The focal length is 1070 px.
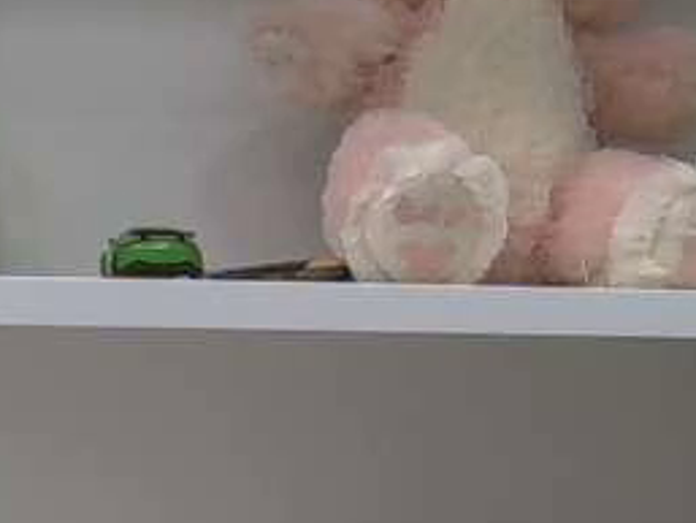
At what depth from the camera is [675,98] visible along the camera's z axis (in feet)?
1.849

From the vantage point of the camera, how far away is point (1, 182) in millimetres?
609

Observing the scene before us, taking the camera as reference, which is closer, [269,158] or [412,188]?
[412,188]

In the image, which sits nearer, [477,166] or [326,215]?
[477,166]

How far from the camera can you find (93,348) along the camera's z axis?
470 millimetres

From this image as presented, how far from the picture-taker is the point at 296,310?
15.39 inches

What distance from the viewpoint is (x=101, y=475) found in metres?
0.611

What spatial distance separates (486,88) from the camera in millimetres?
527

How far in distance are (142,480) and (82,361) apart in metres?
0.079

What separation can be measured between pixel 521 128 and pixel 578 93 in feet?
0.168

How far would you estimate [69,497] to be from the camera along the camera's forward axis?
1.994ft

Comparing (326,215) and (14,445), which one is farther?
(14,445)

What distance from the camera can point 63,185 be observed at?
0.615m

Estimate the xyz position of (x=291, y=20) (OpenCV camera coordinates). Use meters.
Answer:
(-0.028, -0.112, 0.517)

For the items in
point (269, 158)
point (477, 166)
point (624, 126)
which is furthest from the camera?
point (269, 158)

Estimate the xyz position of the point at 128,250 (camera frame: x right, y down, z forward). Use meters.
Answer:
(-0.083, -0.004, 0.399)

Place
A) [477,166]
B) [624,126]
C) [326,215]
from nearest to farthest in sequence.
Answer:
[477,166]
[326,215]
[624,126]

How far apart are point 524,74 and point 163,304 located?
0.236 metres

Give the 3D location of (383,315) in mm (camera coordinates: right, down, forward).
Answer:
(12, 20, 384)

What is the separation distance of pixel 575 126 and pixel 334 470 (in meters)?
0.240

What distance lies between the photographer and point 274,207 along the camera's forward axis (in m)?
0.633

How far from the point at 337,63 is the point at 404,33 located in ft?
0.145

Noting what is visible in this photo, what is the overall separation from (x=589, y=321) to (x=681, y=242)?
0.084m
